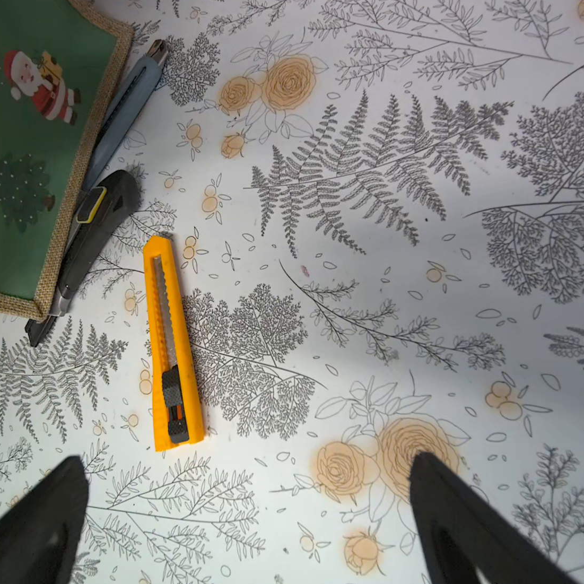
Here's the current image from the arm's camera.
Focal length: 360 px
### If the gripper moved right, as seen from its wrist camera, would that carry it toward the blue-grey knife at <127, 98>?
[a] no
[b] yes
[a]

### Is the orange art knife at <171, 347> closest to the left or right edge of the photo?
[a] right
[b] left
[b]

### If the camera rolled a half turn around its lens axis, which side of the image would the blue-grey knife at <127, 98> be on, left or right?
[a] right
[b] left
[a]

### Taking the top-left corner as the origin, which would have the maximum y pixel coordinate, the blue-grey knife at <127, 98> or the orange art knife at <171, 347>?
[a] the blue-grey knife
[b] the orange art knife
[b]

